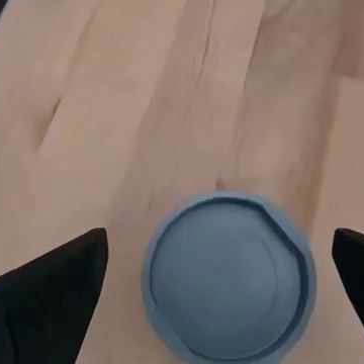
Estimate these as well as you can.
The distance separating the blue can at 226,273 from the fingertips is 0.6 inches.
